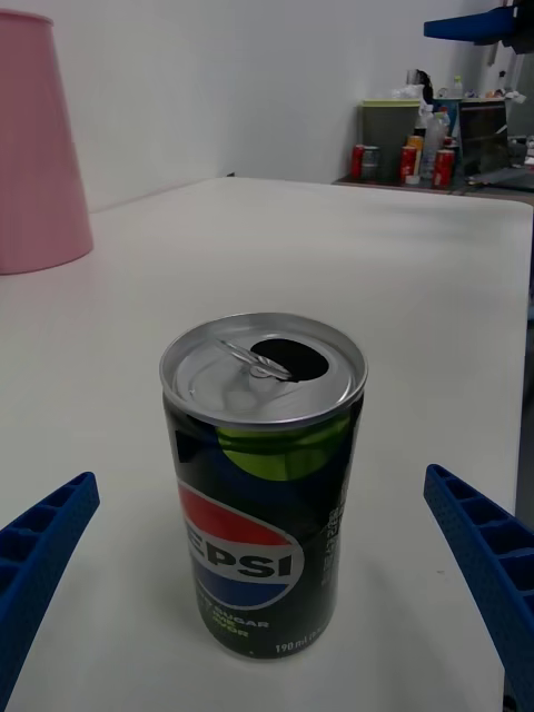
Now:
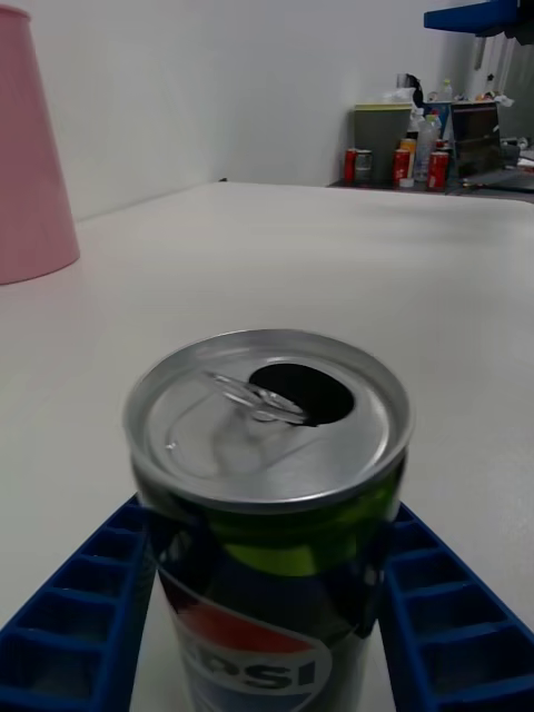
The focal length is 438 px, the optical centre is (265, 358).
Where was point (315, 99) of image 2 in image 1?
[324, 95]
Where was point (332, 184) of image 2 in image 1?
[338, 180]
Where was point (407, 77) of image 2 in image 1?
[417, 73]
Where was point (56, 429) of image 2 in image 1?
[77, 403]
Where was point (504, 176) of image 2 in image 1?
[510, 174]
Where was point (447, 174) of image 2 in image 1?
[453, 171]
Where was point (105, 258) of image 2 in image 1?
[117, 249]
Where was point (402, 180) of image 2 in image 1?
[408, 177]
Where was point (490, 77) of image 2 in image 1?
[501, 73]
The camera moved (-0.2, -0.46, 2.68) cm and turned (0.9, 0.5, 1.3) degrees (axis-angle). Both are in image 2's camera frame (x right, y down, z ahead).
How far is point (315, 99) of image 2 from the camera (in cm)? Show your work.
Same point in image 1: (324, 95)
Lens distortion: small
With the camera's turn undone = (324, 95) rotated by (-0.9, -0.5, -1.3) degrees = (314, 103)
Parallax in y = 103 − 99 = 4 px, too small to triangulate
Depth ≈ 123.7 cm
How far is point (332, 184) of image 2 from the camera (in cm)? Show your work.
Same point in image 1: (338, 180)
Lens distortion: small
With the camera's turn undone = (338, 180) rotated by (-0.9, -0.5, -1.3) degrees = (330, 187)
Parallax in y = 187 − 184 = 3 px, too small to triangulate
Depth ≈ 150.9 cm
